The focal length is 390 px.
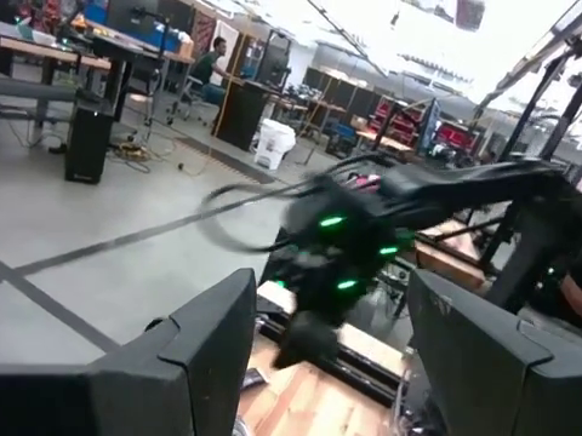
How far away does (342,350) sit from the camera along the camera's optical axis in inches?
28.03

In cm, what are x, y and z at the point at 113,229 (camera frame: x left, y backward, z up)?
(118.5, -264.4, -7.7)

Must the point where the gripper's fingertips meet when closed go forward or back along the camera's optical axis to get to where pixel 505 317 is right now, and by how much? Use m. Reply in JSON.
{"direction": "back", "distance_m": 0.035}

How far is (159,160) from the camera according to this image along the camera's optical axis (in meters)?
4.301

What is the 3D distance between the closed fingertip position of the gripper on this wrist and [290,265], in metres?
0.327

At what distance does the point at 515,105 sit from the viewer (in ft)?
16.180

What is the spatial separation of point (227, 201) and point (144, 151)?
1.140 metres

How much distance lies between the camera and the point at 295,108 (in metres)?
5.787

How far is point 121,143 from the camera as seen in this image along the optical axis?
13.309ft

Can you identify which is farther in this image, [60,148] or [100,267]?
[60,148]

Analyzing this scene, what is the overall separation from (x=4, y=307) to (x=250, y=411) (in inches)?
64.67

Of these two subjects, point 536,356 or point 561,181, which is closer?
point 536,356

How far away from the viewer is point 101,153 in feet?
10.241

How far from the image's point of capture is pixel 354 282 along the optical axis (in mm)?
424

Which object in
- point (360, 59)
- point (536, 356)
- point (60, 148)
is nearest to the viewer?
point (536, 356)

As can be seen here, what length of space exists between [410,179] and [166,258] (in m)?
2.334

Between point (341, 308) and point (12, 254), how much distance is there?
7.121 ft

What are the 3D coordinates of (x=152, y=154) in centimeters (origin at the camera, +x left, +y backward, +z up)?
(152.0, -434.6, 69.8)

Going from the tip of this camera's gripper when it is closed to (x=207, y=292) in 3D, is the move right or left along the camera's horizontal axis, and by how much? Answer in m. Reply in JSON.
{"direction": "left", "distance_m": 0.031}

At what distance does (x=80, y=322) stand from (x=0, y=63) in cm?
266.8

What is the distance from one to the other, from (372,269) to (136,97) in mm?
5546

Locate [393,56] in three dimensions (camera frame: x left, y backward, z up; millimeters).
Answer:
(-1370, -5203, 2160)

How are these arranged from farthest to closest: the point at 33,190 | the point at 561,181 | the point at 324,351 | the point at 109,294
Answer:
the point at 33,190, the point at 109,294, the point at 561,181, the point at 324,351

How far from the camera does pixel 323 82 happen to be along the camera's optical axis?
5.659m

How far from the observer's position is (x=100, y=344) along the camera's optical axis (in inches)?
66.33

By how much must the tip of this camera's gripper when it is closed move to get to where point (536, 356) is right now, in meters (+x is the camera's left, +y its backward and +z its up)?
(-0.026, 0.049, -0.002)

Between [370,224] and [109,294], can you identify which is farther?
[109,294]
